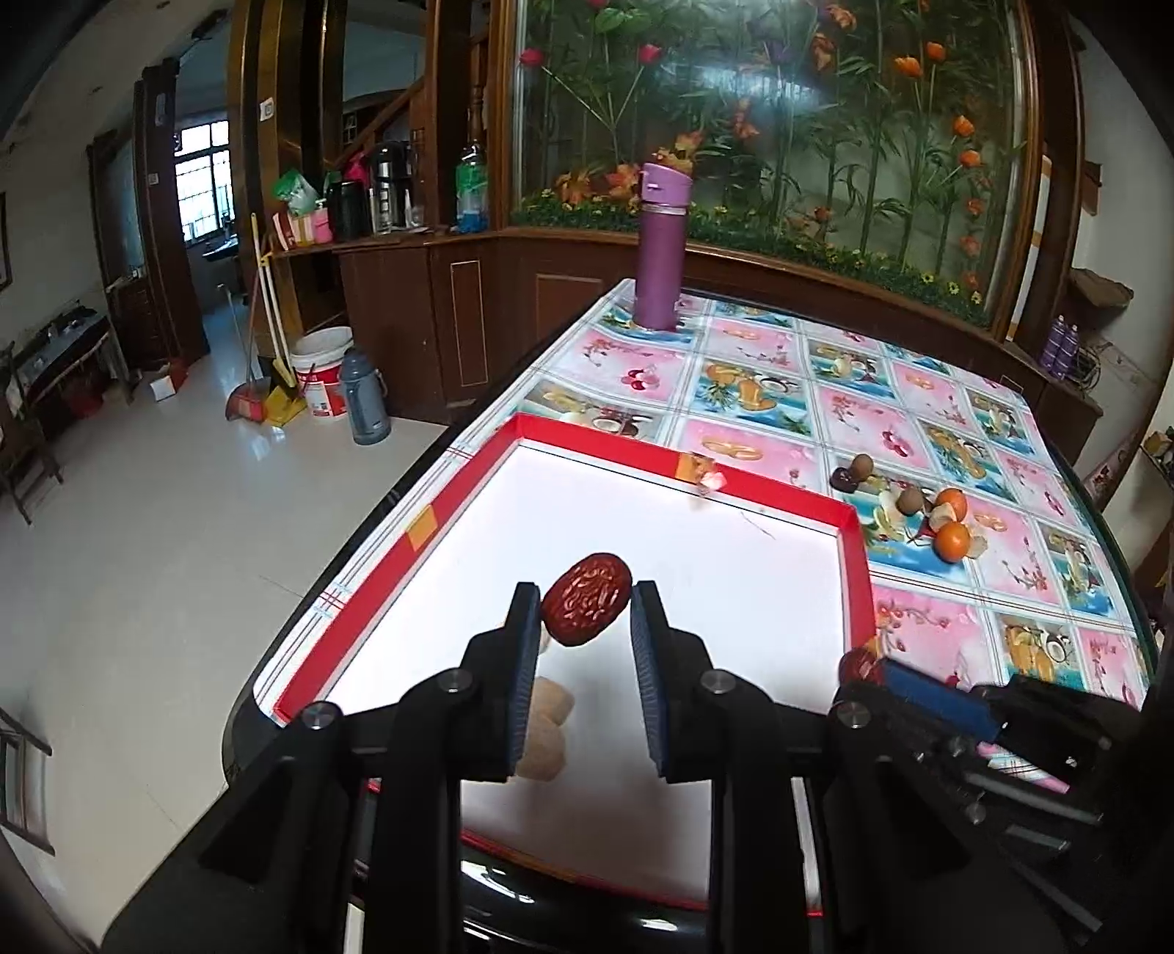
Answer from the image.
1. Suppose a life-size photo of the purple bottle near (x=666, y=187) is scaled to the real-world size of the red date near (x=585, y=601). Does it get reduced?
Yes
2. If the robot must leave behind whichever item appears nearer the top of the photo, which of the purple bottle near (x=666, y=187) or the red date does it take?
The red date
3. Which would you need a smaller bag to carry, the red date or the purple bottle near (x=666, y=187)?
The red date
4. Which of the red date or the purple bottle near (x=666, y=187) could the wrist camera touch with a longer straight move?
The purple bottle
